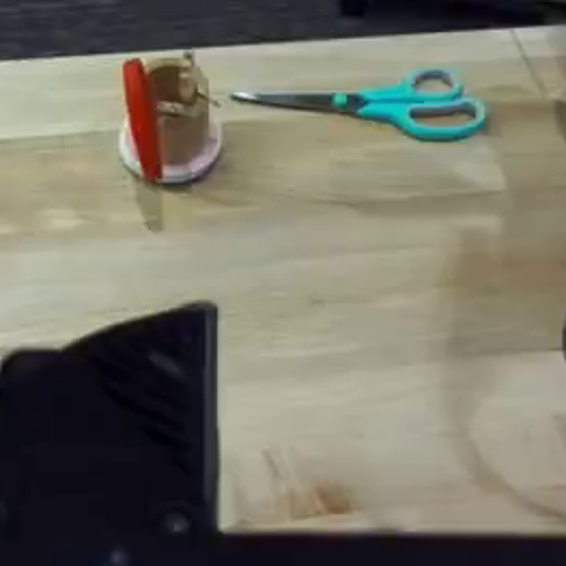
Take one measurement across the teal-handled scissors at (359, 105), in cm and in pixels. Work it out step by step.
True span ≈ 17.2 cm
Endpoints: (274, 105), (483, 105)
Apparent span = 483 - 274 = 209 px
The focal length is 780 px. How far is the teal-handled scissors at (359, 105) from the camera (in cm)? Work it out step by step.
Distance from the camera = focal length × true span / apparent span = 780 × 17.2 / 209 = 64.2 cm
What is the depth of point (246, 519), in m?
0.475
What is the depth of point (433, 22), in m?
1.975
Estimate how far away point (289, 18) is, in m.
1.982
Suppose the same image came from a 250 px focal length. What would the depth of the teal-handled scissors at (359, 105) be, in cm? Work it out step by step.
Distance from the camera = focal length × true span / apparent span = 250 × 17.2 / 209 = 20.6 cm
